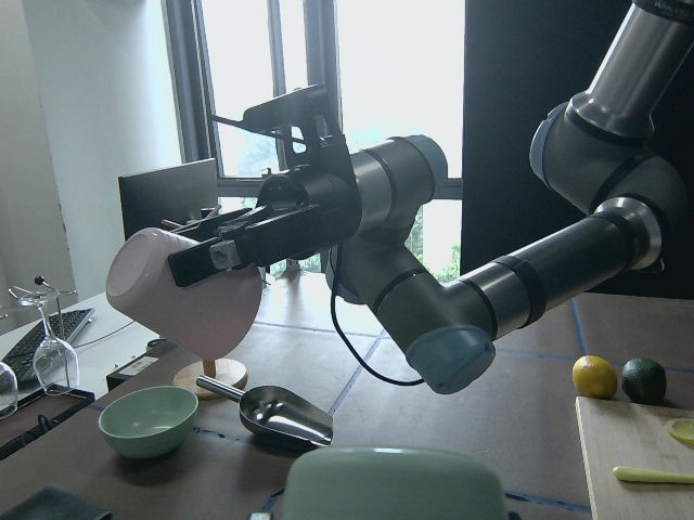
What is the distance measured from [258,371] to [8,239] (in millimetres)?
2031

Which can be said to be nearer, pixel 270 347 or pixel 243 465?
pixel 243 465

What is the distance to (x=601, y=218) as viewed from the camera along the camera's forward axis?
0.52m

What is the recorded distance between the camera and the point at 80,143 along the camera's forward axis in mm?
2360

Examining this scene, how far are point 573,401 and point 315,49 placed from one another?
8.019ft

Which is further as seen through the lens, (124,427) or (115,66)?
(115,66)

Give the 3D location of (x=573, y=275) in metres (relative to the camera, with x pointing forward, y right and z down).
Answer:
(0.476, 0.213, 0.012)

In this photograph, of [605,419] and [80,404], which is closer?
[605,419]

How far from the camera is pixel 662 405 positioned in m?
0.77

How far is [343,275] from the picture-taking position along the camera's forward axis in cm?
47.4

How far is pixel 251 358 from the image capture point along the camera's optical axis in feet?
3.28

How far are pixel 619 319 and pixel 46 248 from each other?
7.698 ft

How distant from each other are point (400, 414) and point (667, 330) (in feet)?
2.14

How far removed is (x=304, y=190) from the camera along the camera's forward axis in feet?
1.15

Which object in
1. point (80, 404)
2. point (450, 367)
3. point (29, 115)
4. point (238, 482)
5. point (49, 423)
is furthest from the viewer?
point (29, 115)

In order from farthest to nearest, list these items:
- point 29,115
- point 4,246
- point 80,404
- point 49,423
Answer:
1. point 4,246
2. point 29,115
3. point 80,404
4. point 49,423

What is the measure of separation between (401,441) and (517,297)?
14.14 inches

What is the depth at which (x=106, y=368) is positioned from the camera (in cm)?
117.6

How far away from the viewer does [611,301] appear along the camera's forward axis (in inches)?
48.31

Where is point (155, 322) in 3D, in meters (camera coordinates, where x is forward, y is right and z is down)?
(0.297, -0.113, 0.035)

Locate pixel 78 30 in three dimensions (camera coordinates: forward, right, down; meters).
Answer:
(2.300, -1.232, -1.065)

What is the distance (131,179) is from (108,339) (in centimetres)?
49.2

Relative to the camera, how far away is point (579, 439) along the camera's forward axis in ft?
2.33
